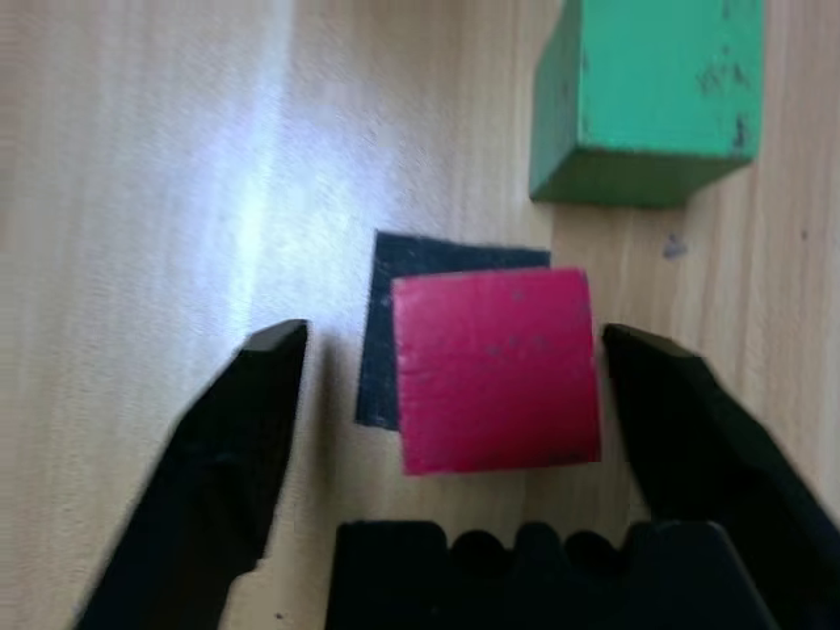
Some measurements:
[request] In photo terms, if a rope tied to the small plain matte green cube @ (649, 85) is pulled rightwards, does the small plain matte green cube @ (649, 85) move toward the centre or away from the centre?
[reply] Away from the centre
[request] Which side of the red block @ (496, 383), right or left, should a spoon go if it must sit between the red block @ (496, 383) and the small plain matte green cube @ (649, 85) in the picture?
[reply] Right
